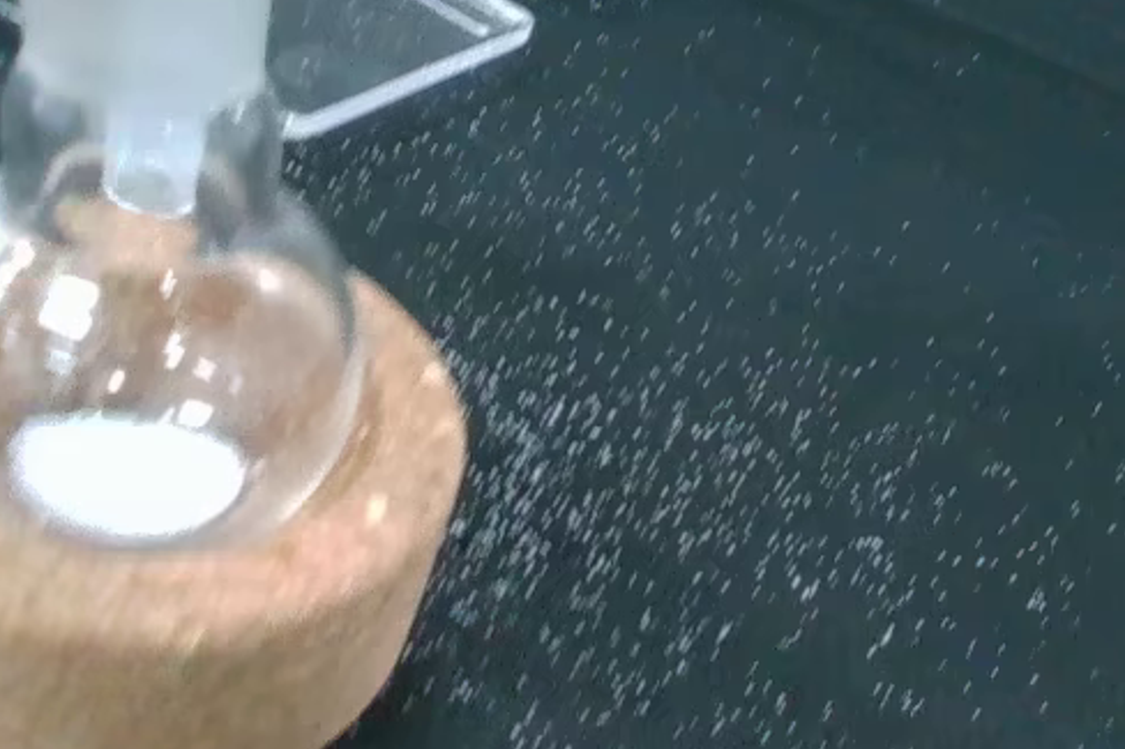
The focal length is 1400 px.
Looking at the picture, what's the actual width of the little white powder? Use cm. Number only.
1.3
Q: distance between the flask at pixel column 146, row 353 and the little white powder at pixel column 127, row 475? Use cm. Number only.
1.3
